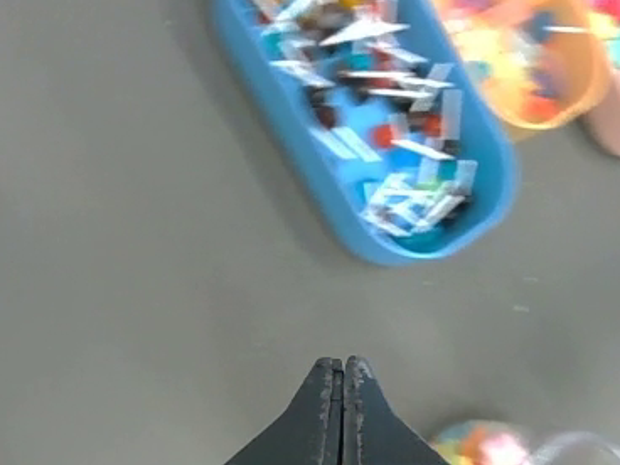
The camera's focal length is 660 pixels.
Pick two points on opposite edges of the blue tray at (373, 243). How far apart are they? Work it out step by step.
Actual size ≈ 10.8 cm
Edge pixels: (271, 129), (441, 30)
Apparent size = sqrt((441 - 271)^2 + (129 - 30)^2) = 197 px
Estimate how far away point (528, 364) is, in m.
0.401
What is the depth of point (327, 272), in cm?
35.5
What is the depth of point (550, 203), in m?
0.423
